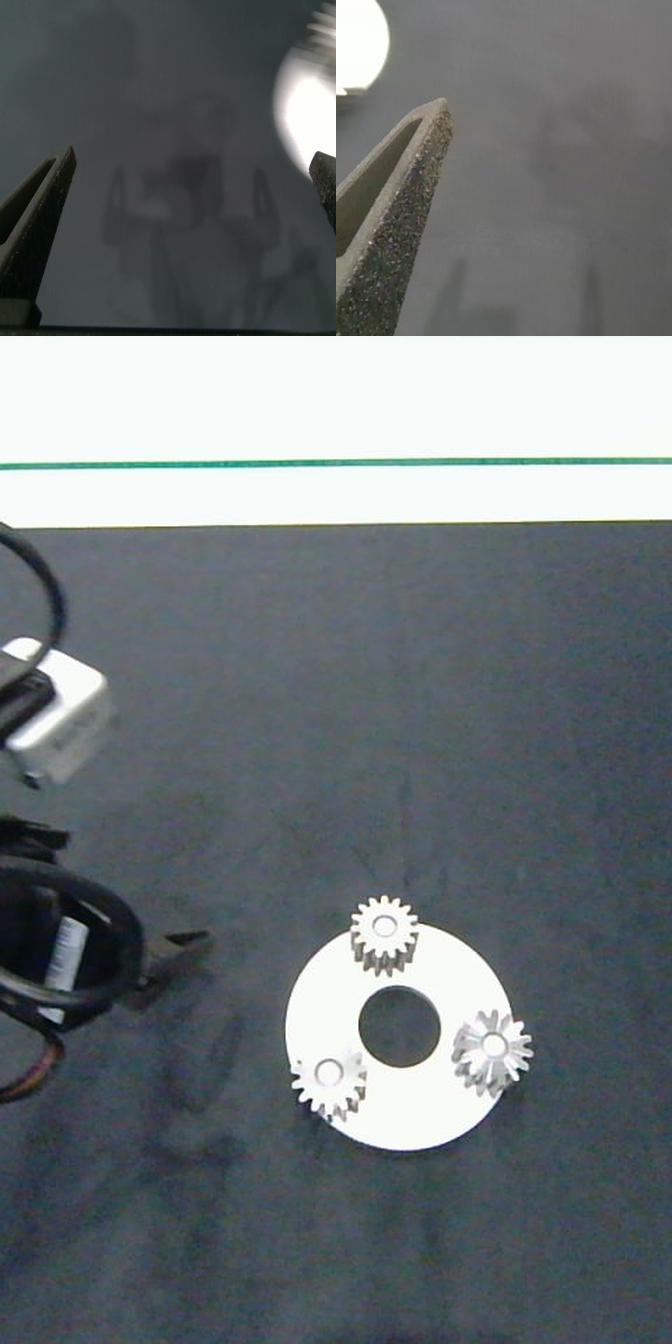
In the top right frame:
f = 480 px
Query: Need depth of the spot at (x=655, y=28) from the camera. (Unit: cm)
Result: It's about 43.7 centimeters away.
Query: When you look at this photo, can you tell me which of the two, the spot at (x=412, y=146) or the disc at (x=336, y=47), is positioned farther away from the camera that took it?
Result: It's the disc at (x=336, y=47).
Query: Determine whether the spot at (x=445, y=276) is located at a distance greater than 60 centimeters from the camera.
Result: nope
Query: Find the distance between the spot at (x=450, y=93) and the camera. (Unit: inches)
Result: Looks like 16.4 inches.
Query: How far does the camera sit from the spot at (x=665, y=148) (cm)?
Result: I'd estimate 40.7 centimeters.
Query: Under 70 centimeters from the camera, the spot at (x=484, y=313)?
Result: yep
